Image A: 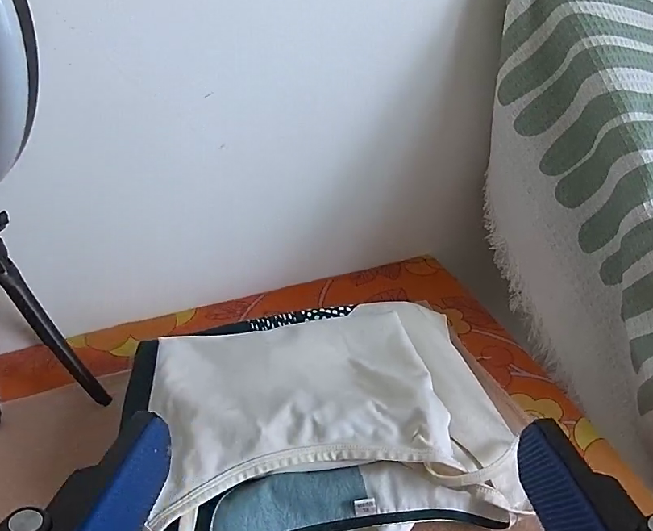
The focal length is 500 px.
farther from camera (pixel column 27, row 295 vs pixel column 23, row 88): pixel column 27, row 295
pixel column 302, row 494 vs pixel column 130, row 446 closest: pixel column 130, row 446
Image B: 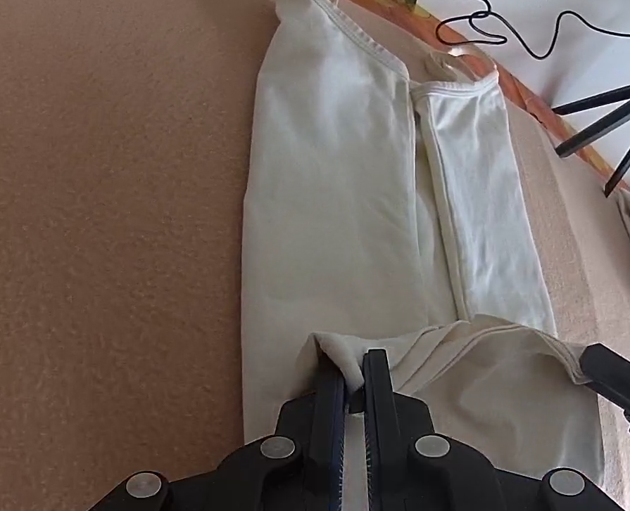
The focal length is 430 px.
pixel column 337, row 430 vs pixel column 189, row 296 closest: pixel column 337, row 430
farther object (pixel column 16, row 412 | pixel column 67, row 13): pixel column 67, row 13
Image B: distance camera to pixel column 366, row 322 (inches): 7
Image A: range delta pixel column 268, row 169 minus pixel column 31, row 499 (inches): 7
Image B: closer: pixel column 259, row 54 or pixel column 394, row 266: pixel column 394, row 266
